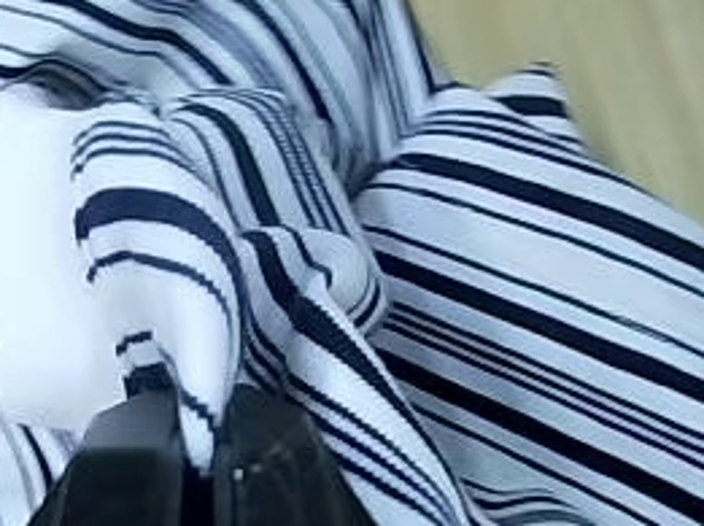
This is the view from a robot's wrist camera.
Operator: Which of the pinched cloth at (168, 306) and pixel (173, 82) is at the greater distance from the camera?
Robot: Pixel (173, 82)
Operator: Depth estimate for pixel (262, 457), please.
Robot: Approximately 7.1 centimetres
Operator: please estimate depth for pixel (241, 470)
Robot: Approximately 6.9 centimetres
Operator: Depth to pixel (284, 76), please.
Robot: Approximately 18.4 centimetres
